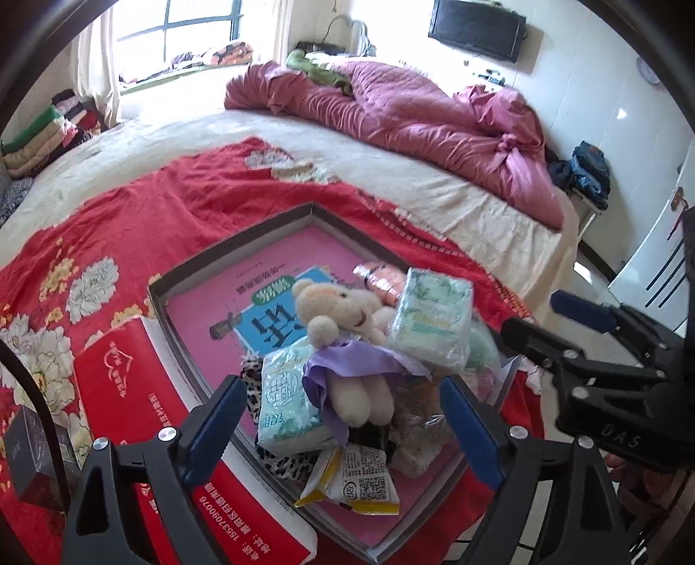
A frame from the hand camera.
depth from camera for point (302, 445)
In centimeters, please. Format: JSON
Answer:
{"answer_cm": 13.6}
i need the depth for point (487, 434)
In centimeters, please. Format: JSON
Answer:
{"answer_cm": 7.0}
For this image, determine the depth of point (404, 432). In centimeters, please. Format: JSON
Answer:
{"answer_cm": 16.5}
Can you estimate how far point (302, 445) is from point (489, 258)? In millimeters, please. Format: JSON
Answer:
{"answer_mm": 363}
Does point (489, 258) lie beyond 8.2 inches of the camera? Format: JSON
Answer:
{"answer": true}
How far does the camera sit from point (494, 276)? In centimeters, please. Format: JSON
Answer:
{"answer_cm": 31.2}
